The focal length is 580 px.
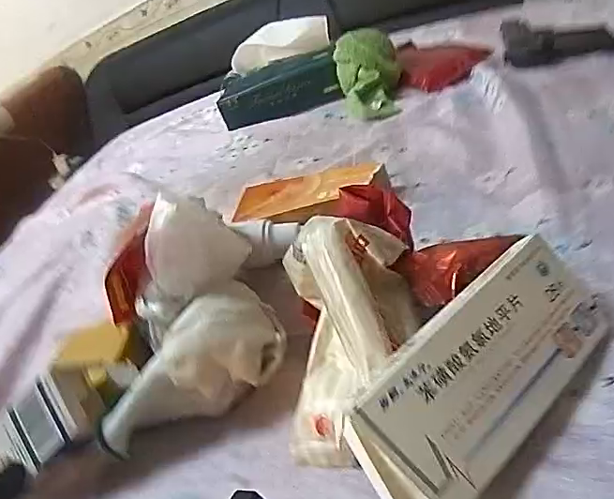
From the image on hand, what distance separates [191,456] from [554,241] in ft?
0.701

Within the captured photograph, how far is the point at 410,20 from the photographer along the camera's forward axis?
152.5 centimetres

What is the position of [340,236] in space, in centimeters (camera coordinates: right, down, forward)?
(1.4, -0.5, 24.8)

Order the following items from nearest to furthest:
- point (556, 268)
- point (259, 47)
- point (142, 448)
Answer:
point (556, 268) < point (142, 448) < point (259, 47)

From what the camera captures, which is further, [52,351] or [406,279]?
[52,351]

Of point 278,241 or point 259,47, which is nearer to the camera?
point 278,241

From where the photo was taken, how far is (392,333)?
0.226m

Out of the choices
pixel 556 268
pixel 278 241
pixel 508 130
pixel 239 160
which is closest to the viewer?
pixel 556 268

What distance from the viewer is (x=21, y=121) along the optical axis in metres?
1.853

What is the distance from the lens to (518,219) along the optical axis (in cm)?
31.0

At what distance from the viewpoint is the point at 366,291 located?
234 millimetres

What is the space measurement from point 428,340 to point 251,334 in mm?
97

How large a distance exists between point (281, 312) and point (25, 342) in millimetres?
260

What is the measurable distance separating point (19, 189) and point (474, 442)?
1.964 meters

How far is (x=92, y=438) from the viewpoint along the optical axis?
10.32 inches

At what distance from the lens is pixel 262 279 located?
325mm

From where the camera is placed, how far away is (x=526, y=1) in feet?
4.424

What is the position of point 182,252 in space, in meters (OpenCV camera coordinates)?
(-0.060, 0.000, 0.272)

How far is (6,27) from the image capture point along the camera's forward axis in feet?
7.030

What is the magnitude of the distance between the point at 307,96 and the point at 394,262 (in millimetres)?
402

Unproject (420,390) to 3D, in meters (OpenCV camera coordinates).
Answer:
(0.037, 0.047, 0.184)

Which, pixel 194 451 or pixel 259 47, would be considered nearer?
pixel 194 451

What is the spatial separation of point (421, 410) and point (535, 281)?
0.075 m
